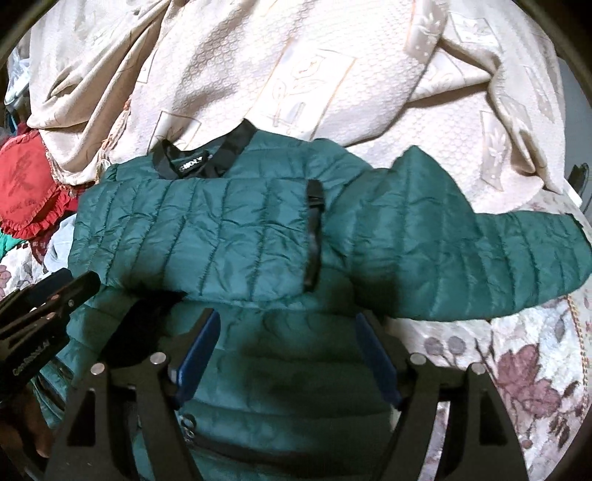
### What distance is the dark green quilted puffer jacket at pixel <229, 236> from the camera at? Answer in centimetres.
23.2 centimetres

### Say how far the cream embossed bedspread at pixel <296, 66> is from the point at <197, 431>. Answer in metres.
0.444 metres

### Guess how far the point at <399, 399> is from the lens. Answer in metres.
0.058 metres

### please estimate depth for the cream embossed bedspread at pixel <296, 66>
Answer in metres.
0.259 metres

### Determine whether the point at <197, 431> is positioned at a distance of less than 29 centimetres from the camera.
yes

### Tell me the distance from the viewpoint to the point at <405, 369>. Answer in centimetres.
6.5 centimetres

